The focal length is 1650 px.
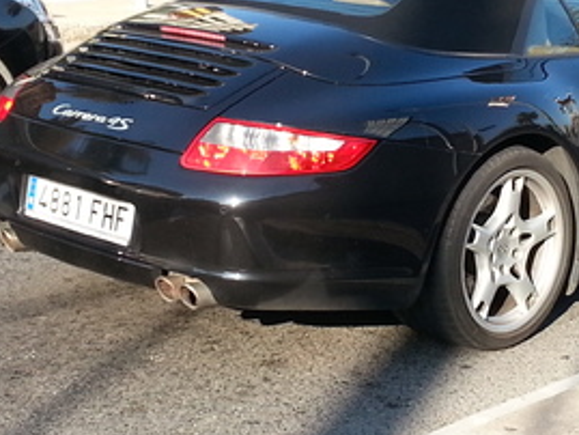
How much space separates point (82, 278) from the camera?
6.71m

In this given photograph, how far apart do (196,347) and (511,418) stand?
4.85ft

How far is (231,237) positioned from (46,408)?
80 centimetres

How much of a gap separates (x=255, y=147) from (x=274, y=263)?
372 mm

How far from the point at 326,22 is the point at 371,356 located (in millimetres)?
1204

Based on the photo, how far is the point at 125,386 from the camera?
549 centimetres

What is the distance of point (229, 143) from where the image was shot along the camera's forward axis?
5.25 m

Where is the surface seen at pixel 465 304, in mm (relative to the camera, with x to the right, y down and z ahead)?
(601, 298, 5624)

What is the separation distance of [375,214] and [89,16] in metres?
9.31

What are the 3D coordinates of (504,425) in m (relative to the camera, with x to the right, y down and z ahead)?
(0.62, 0.60, 4.73)

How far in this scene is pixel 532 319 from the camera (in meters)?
5.88

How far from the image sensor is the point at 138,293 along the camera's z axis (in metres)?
6.49

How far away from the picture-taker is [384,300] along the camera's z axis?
214 inches

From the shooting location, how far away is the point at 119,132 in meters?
5.46

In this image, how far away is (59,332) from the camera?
19.8 ft

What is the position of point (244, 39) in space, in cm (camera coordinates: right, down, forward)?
(-16, -62, 578)

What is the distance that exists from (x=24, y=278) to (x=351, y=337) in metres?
1.48

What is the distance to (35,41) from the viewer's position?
8243 millimetres
